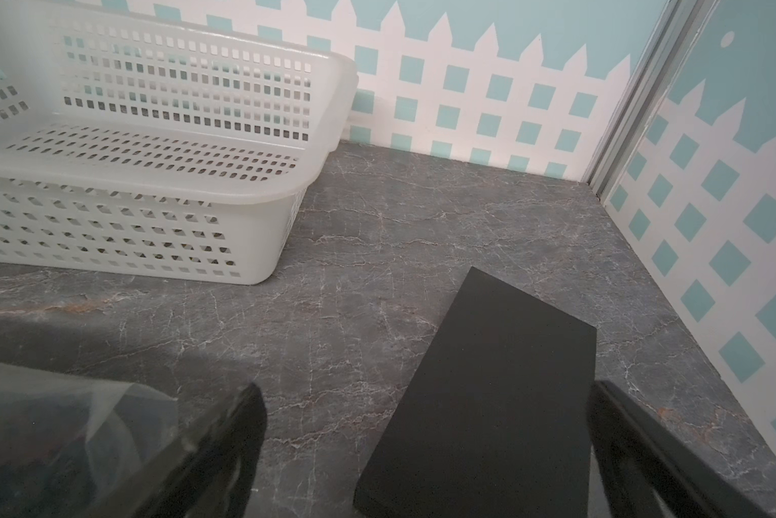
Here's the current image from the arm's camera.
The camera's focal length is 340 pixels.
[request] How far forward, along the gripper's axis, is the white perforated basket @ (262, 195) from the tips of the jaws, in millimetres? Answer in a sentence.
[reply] The gripper's remaining advance to be level with the white perforated basket @ (262, 195) is 92 millimetres.
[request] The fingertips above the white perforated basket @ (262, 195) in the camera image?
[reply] No.
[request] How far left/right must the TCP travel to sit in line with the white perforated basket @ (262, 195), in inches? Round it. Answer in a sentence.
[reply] For the fingers to line up with the white perforated basket @ (262, 195), the hand should shift 3 inches left.
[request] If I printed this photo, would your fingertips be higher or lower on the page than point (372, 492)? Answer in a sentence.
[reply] In the photo, the fingertips appear higher than point (372, 492).
